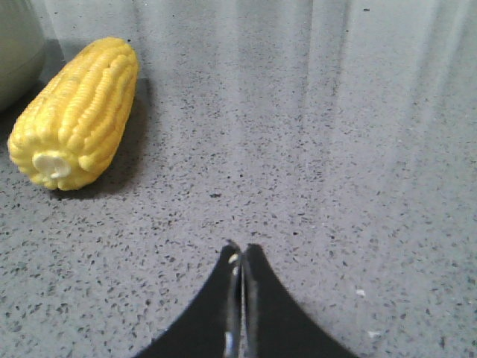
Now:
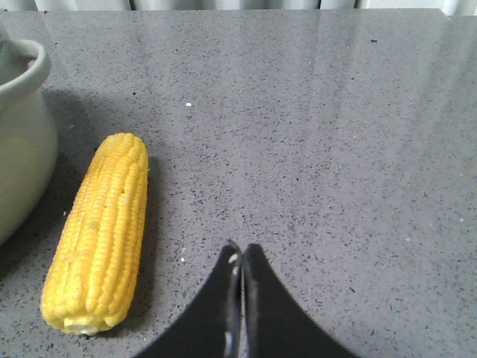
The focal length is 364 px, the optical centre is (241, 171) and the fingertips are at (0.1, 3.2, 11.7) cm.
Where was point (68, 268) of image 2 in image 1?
[42, 102]
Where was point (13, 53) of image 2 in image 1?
out of view
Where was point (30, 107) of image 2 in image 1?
out of view
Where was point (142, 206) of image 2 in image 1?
[129, 90]
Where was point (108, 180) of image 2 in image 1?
[94, 56]
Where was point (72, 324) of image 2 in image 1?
[42, 157]
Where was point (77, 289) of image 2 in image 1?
[50, 116]
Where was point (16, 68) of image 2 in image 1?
out of view
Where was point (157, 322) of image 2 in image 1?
[139, 187]
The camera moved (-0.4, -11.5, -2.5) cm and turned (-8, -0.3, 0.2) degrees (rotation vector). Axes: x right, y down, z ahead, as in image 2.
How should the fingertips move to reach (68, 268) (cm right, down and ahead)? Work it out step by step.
Same point in image 1: (42, 102)
Lens distortion: small
Without the rotation = (42, 102) rotated by (8, 0.3, -0.2) degrees = (37, 49)
Parallax in y = 49 - 268 = -219 px
Pixels from centre = 49 - 171 = -122 px
Depth = (focal length * move down - pixels from centre * move ahead) / parallax = (364 * (-11.5) - (-122) * (-2.5)) / (-219) = (-4186 - 305) / (-219) = -4491 / (-219) = 20.5 cm
Right of the camera: about -9.6 cm
Down from the camera: about 5.4 cm
From the fingertips = (right, down, depth) - fingertips = (-9.6, 5.4, 20.5) - (0.1, 3.2, 11.7) = (-9.7, 2.2, 8.8) cm
Between the fingers? no
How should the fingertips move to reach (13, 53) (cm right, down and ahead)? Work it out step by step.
Same point in image 1: out of view, so can't triangulate
Depth by eye: about 23.8 cm
Right of the camera: about -14.7 cm
Down from the camera: about -7.6 cm
From the fingertips = (right, down, depth) - fingertips = (-14.7, -7.6, 23.8) - (0.1, 3.2, 11.7) = (-14.8, -10.8, 12.1) cm
Between the fingers? no
